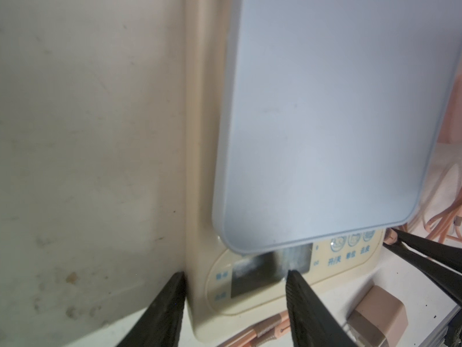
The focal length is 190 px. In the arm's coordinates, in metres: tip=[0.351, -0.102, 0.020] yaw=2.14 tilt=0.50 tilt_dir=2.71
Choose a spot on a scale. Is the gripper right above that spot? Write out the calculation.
Scale: at (236, 284)
Where the gripper would land: (238, 281)
Error right in the picture: about -0.004 m
Error up in the picture: about 0.004 m
Picture right, in the arm's axes = (cos(yaw), sin(yaw)) = (cos(2.14), sin(2.14)) = (-0.539, 0.842)
Picture up, in the arm's axes = (-sin(yaw), cos(yaw)) = (-0.842, -0.539)
Move = error right * picture right + error up * picture up = -0.004 * (-0.539, 0.842) + 0.004 * (-0.842, -0.539) = (-0.001, -0.006) m
New position = tip + move = (0.351, -0.102) + (-0.001, -0.006) = (0.350, -0.108) m
Length of the move = sqrt((-0.001)^2 + (-0.006)^2) = 0.006 m
Lined up (within 0.02 m)? 0.006 < 0.02, so yes
